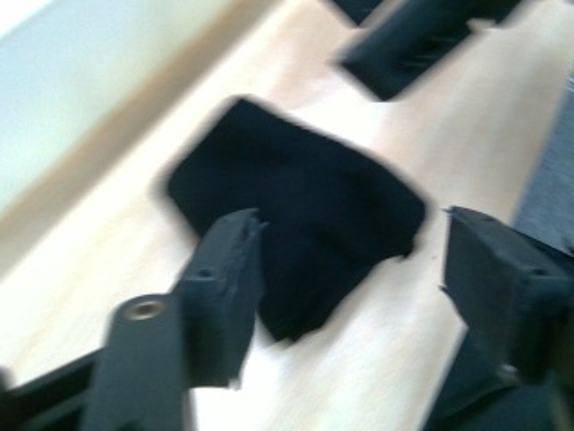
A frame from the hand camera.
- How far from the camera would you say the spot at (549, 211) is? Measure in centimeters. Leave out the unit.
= 84.5
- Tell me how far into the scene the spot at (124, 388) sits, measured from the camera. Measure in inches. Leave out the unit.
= 2.2
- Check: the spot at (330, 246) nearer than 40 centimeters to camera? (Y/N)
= Y.
